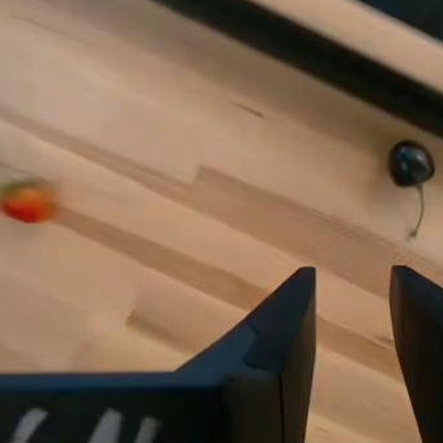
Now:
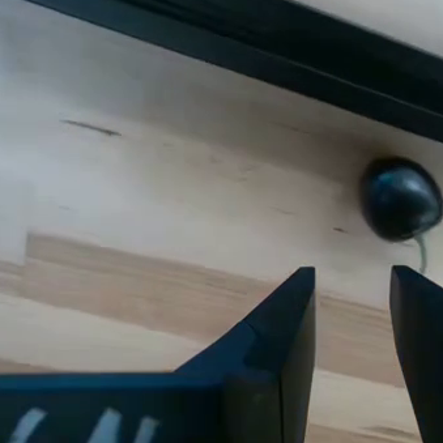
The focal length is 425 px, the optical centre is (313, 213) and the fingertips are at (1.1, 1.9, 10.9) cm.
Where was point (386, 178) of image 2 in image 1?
[403, 152]
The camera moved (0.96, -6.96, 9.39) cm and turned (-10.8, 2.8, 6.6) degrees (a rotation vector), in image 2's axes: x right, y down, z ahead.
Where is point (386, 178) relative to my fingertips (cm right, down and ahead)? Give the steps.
In image 1: (403, 152)
Lens distortion: small
With the camera's turn undone = (403, 152) rotated by (10.8, -2.8, -6.6) degrees = (373, 59)
Disparity in y = 59 − 178 = -119 px
Pixels from centre = 59 − 213 = -154 px
Depth = (focal length × move down − pixels from centre × move ahead) / disparity = (425 × (-6.96) − (-154) × 9.39) / (-119) = (-2958 − (-1446.06)) / (-119) = -1511.94 / (-119) = 12.7 cm
Right of the camera = (x − centre x) × depth / focal length = (386 − 313) × 12.7 / 425 = 2.2 cm
Down from the camera = (y − centre y) × depth / focal length = (178 − 213) × 12.7 / 425 = -1.0 cm
From the fingertips = (right, down, depth) − fingertips = (2.2, -1.0, 12.7) − (1.1, 1.9, 10.9) = (1.1, -2.9, 1.8) cm
Would the fingertips close on that exact spot? no
